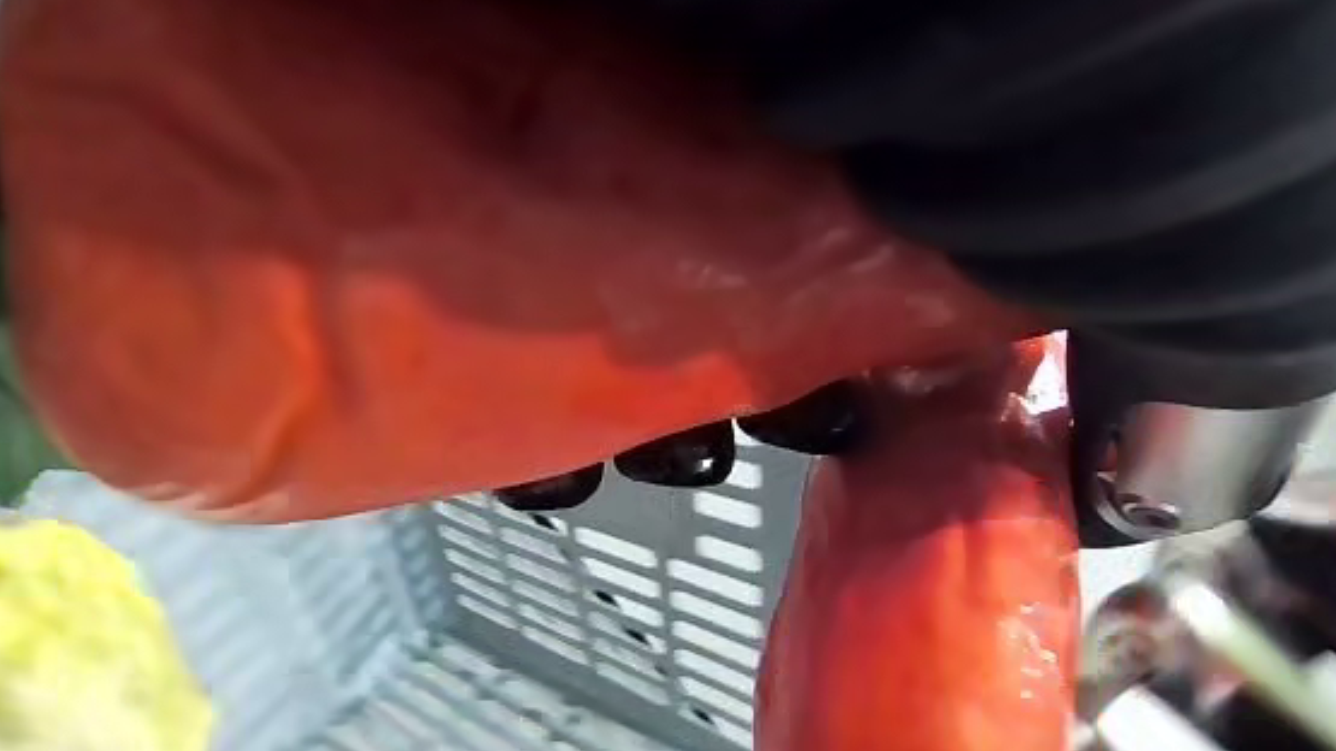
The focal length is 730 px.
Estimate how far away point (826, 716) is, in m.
0.098
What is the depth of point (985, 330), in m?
0.075
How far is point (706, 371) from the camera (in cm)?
7.2
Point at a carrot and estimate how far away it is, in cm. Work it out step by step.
Pixel: (911, 716)
Edge pixels: (764, 663), (1070, 663)
Apparent size = 1070 − 764 = 306 px
Physical size ≈ 4.1 cm
Distance from the camera = focal length × physical size ÷ apparent size = 730 × 4.1 ÷ 306 = 9.8 cm
